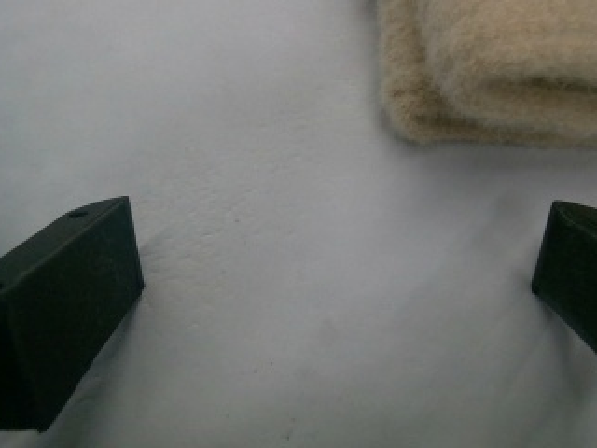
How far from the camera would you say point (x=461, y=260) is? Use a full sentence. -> The camera's distance to point (x=461, y=260) comes out to 99mm.
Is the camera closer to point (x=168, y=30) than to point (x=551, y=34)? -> no
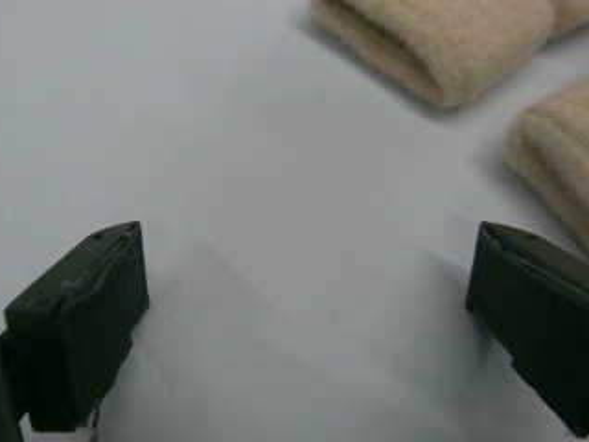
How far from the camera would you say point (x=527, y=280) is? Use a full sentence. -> The camera's distance to point (x=527, y=280) comes out to 73mm.
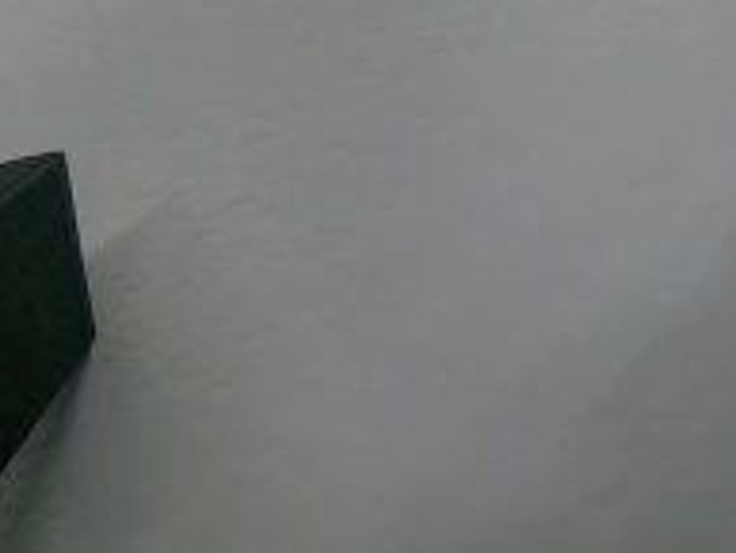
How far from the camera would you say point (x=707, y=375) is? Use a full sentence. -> The camera's distance to point (x=707, y=375) comes out to 95mm.
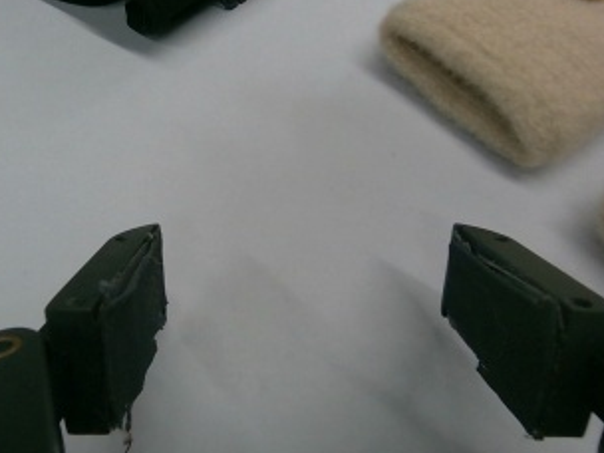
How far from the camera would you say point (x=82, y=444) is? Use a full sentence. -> The camera's distance to point (x=82, y=444) comes out to 84mm.
